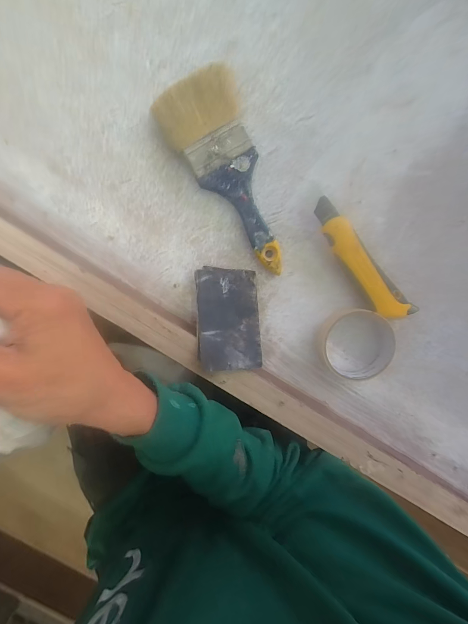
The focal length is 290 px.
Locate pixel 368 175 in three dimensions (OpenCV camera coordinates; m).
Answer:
(0.155, -0.157, 0.333)

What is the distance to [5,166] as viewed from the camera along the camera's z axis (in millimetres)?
331

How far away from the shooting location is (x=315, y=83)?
319 mm

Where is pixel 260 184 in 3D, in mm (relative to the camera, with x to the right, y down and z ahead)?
(30, -147, 333)

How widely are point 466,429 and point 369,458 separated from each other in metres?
0.16

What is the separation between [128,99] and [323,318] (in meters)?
0.34

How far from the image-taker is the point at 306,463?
313 mm

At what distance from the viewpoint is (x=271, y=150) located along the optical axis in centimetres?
32.8

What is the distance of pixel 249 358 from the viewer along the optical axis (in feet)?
1.05

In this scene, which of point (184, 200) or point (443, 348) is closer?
point (184, 200)

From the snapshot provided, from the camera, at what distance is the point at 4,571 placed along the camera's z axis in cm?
72.9

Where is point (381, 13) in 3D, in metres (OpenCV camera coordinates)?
(0.156, -0.316, 0.307)

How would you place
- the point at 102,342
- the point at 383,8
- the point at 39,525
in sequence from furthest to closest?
the point at 39,525 > the point at 383,8 > the point at 102,342

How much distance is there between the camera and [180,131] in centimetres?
30.8

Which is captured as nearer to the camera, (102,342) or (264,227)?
(102,342)

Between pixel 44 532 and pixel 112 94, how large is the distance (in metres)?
1.03

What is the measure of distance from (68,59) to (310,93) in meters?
0.27

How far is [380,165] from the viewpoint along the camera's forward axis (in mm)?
331

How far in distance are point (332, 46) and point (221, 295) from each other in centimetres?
29.4

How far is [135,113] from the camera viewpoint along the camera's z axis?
12.76 inches

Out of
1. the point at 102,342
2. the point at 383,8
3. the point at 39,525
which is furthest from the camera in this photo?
the point at 39,525

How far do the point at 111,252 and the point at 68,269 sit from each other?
0.05 meters

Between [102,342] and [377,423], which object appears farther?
[377,423]
